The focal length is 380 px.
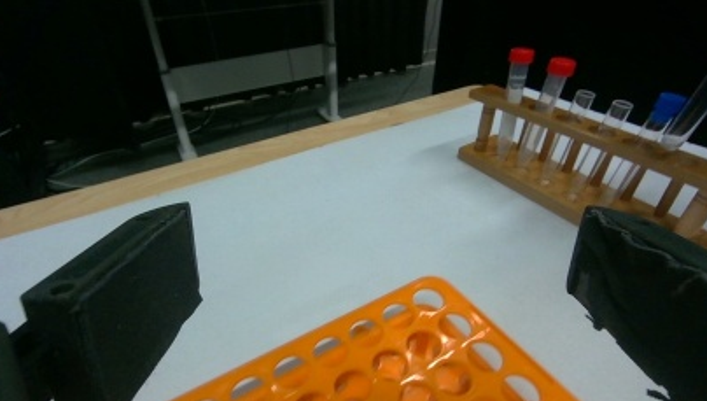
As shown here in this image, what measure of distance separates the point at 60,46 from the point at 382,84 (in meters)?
1.696

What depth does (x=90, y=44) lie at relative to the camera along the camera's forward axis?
4.359ft

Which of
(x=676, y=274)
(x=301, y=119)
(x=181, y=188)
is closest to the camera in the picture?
(x=676, y=274)

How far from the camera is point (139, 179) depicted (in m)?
0.467

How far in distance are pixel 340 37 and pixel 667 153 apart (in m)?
2.239

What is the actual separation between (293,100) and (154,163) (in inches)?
35.09

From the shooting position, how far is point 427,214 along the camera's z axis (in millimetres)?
378

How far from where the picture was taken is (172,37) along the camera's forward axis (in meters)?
1.661

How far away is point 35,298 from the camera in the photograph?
5.2cm

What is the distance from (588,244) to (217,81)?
181.6 cm

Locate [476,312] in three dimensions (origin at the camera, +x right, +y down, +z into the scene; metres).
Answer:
(0.071, 0.065, 0.221)

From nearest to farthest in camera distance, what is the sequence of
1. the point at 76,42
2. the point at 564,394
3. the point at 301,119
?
the point at 564,394, the point at 76,42, the point at 301,119

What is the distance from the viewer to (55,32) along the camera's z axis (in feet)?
4.370

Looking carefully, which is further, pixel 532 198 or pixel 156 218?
pixel 532 198

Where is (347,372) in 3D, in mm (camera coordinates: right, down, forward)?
(-3, 87, 192)

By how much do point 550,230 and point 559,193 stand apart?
0.045 metres

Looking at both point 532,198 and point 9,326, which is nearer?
point 9,326

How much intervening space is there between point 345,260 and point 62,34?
1.576m

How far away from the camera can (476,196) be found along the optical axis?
0.401 m

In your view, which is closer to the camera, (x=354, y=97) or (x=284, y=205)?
(x=284, y=205)

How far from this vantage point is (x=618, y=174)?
425 mm

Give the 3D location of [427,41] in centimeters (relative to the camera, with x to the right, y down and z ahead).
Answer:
(53.0, -113.8, 272.9)

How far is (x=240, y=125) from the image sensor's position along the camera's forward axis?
2012mm
